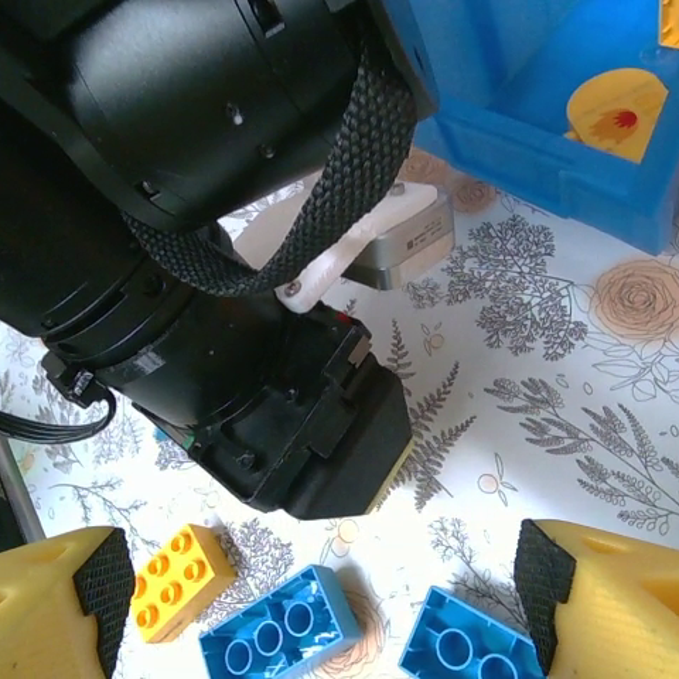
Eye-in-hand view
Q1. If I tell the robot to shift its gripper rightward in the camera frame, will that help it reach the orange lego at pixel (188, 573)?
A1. No.

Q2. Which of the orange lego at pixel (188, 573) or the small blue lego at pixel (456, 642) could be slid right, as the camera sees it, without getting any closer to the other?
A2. The small blue lego.

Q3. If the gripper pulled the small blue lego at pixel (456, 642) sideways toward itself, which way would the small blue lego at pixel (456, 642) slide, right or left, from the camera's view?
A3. Left.

